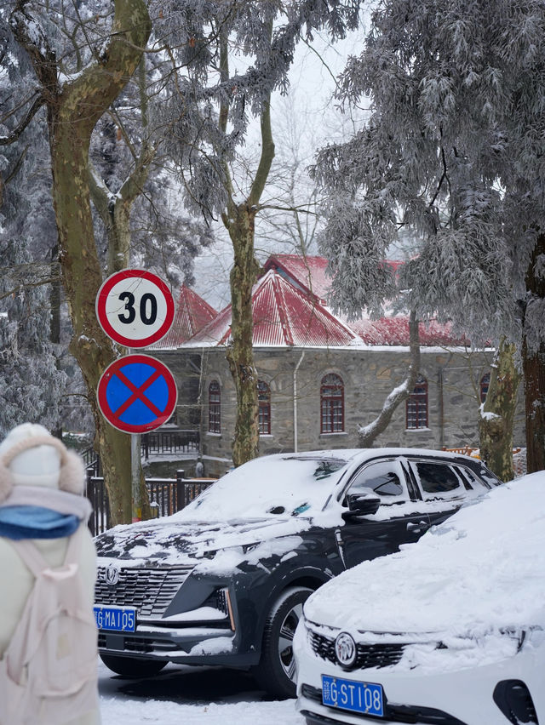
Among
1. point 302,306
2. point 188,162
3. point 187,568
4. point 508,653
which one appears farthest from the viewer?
point 302,306

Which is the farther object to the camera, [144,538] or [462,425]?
[462,425]

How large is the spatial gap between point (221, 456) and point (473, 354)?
9.31 meters

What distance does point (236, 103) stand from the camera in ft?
42.2

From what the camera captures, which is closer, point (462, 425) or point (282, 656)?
point (282, 656)

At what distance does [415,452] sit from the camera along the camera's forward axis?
7.95m

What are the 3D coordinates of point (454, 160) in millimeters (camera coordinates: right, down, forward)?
(2422, -2694, 11391)

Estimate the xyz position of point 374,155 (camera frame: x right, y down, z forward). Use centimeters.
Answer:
(133, -271, 1120)

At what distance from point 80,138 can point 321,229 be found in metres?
3.55

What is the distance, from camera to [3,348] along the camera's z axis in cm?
2356

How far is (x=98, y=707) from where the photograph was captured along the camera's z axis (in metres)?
3.22

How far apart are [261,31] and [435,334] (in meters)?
18.6

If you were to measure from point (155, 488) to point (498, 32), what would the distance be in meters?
9.32

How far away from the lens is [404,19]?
1078 centimetres

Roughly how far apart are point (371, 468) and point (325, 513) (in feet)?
2.70

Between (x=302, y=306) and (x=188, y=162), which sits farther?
(x=302, y=306)

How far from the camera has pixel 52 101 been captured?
920 centimetres

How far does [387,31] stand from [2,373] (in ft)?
52.9

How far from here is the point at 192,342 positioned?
29.7 meters

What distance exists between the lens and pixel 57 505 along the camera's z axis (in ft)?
10.3

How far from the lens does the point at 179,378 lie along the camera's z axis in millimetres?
33344

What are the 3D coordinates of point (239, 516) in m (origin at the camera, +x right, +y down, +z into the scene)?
(-0.28, 1.31, 7.30)

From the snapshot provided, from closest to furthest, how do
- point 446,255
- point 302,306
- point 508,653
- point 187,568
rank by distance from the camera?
1. point 508,653
2. point 187,568
3. point 446,255
4. point 302,306
